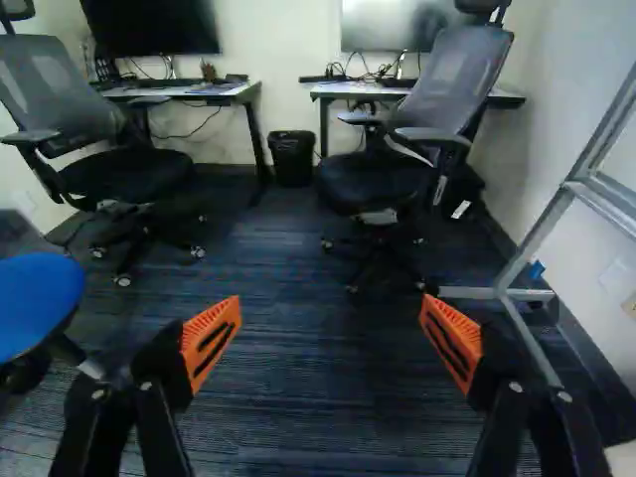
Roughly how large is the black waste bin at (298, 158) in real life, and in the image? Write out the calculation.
True span ≈ 31.7 cm
Edges: (273, 158), (312, 158)
Span in pixels = 312 − 273 = 39 px
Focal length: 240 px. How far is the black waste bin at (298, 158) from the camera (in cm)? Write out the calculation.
Distance from the camera = focal length × true span / span in pixels = 240 × 31.7 / 39 = 195.1 cm
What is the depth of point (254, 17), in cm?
154.8
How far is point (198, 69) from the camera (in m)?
1.739
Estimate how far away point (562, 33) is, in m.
1.069
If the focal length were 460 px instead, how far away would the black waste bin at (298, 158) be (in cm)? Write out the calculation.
Distance from the camera = focal length × true span / span in pixels = 460 × 31.7 / 39 = 373.9 cm
